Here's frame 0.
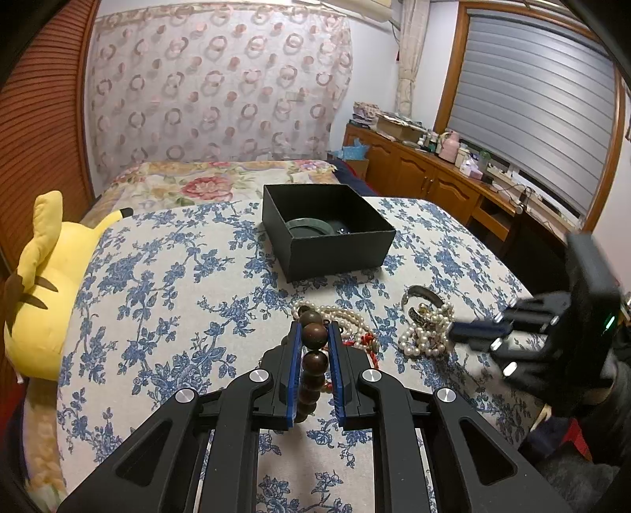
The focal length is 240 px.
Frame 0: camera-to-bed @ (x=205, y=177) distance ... 43.7 inches
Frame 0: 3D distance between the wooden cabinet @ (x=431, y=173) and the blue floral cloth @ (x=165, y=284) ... 64.9 inches
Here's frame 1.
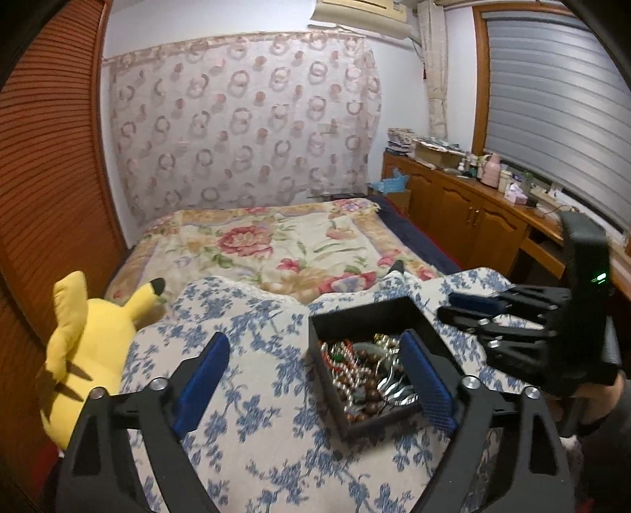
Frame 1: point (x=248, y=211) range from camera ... 52.2 inches
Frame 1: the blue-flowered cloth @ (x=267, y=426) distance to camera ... 8.0 inches
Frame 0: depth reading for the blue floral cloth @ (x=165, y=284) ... 8.8 inches
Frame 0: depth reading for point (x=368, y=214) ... 12.2 inches
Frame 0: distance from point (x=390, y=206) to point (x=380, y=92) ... 89.3 inches
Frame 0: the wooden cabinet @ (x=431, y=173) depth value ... 55.5 inches
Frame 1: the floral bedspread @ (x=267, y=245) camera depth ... 41.0 inches
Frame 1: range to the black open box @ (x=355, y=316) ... 10.6 inches
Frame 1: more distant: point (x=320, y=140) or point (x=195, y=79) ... point (x=320, y=140)
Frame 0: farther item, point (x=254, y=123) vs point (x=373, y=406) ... point (x=254, y=123)
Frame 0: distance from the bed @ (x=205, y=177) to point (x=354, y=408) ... 51.3 inches
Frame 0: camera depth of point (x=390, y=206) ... 17.9 inches
